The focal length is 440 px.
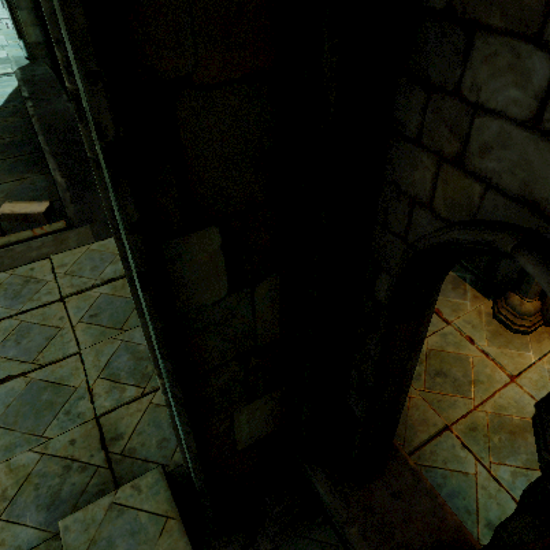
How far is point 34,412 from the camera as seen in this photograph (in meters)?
4.51

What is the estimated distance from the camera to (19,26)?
39.1ft

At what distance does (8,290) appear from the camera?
5684mm

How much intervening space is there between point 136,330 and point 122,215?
386cm

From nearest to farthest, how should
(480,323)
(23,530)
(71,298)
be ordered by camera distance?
(23,530) → (480,323) → (71,298)

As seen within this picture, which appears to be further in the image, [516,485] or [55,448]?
[55,448]

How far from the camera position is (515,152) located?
1282 mm

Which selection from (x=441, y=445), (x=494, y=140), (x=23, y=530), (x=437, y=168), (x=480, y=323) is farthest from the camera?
(x=480, y=323)

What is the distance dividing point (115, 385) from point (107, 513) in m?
1.26

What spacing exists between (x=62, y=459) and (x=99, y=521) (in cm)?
76

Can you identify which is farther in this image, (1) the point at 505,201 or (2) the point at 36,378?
(2) the point at 36,378

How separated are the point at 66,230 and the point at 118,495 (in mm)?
4239

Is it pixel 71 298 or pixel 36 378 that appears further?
pixel 71 298

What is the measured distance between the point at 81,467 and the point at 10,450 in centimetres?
70

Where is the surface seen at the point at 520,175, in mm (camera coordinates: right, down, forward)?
(779, -318, 1296)

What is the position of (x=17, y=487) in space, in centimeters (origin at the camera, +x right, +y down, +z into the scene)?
(-209, 171, 398)

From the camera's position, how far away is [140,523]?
3622 millimetres

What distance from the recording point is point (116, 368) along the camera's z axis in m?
4.80

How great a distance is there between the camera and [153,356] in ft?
9.12

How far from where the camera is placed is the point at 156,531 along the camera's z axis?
11.7 ft

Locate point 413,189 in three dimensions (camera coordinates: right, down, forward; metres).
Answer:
(0.58, -0.36, 1.75)

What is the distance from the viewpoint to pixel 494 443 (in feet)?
13.5

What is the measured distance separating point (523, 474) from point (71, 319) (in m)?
4.94
